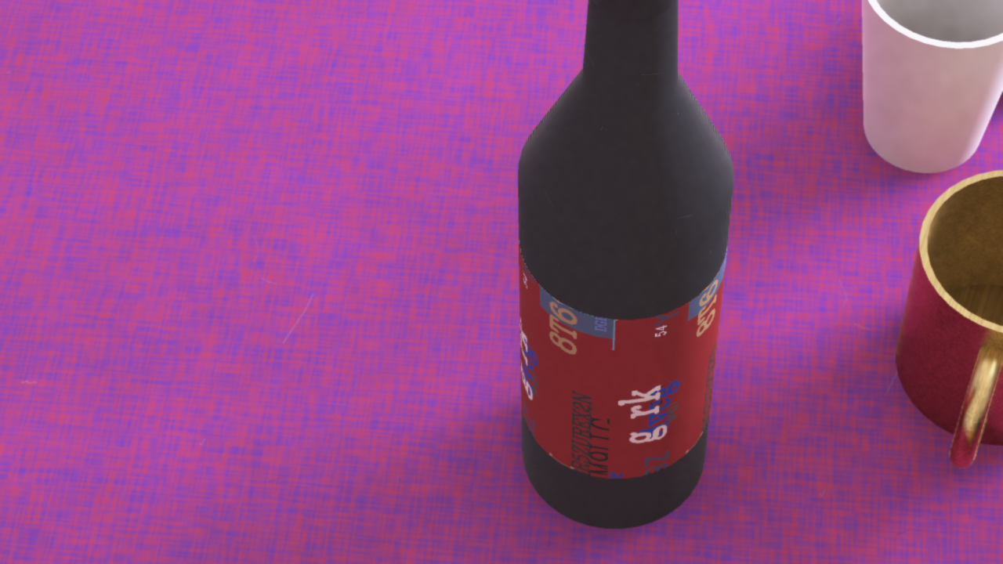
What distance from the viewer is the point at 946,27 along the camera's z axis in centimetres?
108.1

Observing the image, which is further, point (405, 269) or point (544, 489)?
point (405, 269)

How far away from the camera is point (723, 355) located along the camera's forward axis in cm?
102.8

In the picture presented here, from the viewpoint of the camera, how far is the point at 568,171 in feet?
2.689

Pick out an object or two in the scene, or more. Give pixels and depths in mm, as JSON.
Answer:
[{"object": "mug", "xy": [948, 335], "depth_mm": 957}]

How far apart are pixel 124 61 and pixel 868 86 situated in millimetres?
344

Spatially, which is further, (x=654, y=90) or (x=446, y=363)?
(x=446, y=363)

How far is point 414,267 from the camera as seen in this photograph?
105.7 cm

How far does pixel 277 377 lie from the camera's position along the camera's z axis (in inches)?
40.34

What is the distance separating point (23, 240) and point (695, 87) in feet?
1.024

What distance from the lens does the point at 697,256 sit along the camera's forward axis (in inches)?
33.12

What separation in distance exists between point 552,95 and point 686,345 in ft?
0.838

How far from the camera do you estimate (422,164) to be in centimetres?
109.0

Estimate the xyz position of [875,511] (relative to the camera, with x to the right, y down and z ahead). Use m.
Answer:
(0.152, 0.093, 0.982)

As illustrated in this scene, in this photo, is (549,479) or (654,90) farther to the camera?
(549,479)

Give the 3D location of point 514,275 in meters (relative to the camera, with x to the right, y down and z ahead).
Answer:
(0.006, -0.003, 1.053)

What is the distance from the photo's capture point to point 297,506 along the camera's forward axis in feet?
3.241

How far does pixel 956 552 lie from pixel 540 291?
22.4 cm
